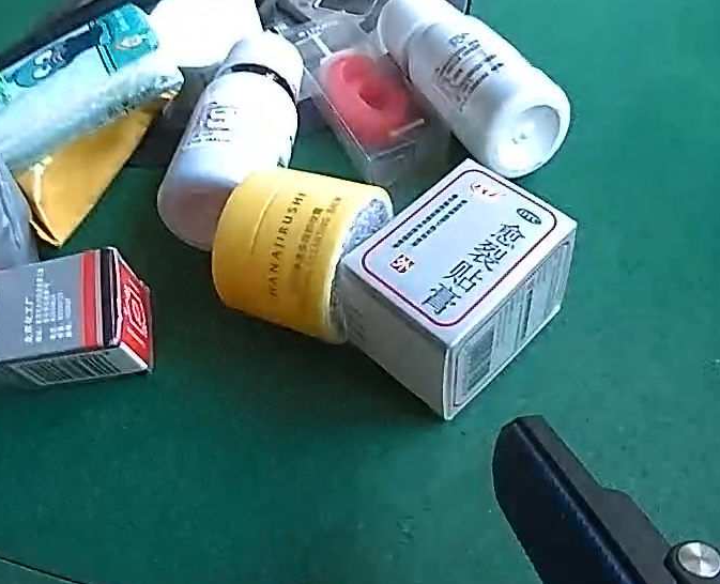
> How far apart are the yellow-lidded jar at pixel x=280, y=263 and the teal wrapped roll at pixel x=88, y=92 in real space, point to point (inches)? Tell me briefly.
Estimated: 3.6 inches.
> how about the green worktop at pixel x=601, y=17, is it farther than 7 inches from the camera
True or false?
true
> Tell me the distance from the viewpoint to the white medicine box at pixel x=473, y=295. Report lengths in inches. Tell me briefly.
Somewhere near 5.5 inches.
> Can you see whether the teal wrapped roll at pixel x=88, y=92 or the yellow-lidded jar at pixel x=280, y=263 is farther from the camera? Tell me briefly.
Probably the teal wrapped roll.
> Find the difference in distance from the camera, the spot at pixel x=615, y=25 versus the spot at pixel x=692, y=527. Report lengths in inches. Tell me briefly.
by 4.6 inches
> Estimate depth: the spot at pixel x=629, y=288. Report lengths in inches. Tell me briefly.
Roughly 6.9 inches from the viewpoint.
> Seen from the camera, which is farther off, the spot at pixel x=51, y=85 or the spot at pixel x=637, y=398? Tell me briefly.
The spot at pixel x=51, y=85 sits farther back.
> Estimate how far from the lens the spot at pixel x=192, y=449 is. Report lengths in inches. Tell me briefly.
Roughly 6.3 inches from the viewpoint.
